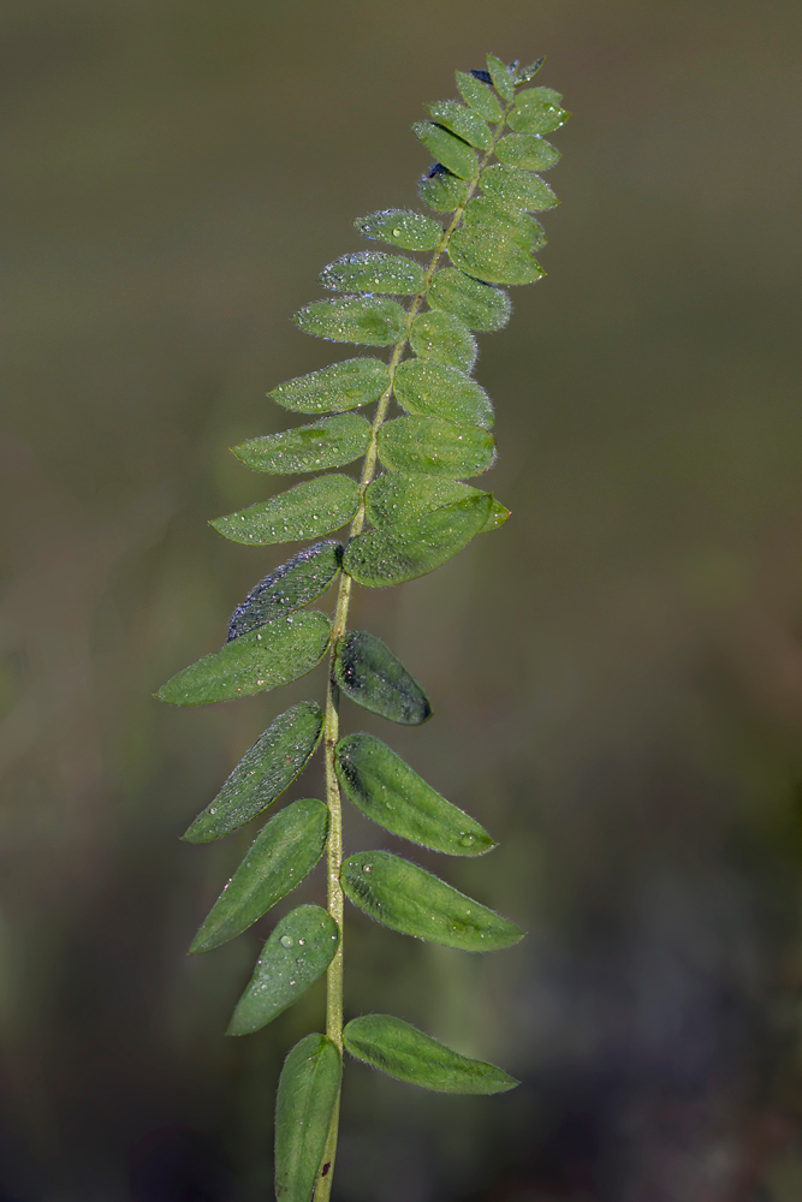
[request] So how far away from us is the green foliage at (420, 1058) in this picture?
[reply] 0.082 m, roughly.
[request] What's the camera's distance to the green leaflet at (422, 904)?
[reply] Depth: 0.080 m.
[request] Camera distance of pixel (520, 221)?
[reply] 0.102 m or so.
[request] How far back from the lens is pixel (286, 860)?
[reply] Roughly 0.082 m from the viewpoint.
[request] What's the range from the camera to pixel (463, 835)?
[reply] It's roughly 0.077 m from the lens.
[request] What's the camera's distance to pixel (463, 399)?
[reply] Pixel (463, 399) sits about 0.092 m away.
